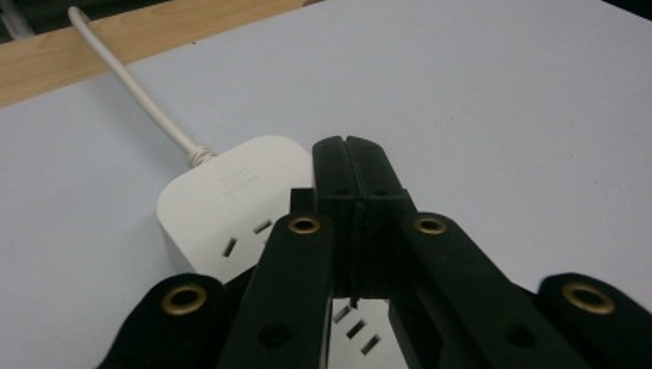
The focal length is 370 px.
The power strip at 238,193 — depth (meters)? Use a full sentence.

Measured from the camera, the power strip at 238,193 is 0.143 meters away.

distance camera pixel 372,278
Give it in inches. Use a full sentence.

The range from the camera to pixel 372,278 is 3.4 inches.

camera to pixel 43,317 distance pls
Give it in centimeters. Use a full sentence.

Looking through the camera, pixel 43,317 is about 13.5 centimeters away.

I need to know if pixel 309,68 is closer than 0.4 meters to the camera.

Yes

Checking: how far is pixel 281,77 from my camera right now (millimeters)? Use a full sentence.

Along the camera's viewing axis, pixel 281,77 is 244 millimeters out.

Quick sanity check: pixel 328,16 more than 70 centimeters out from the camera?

No

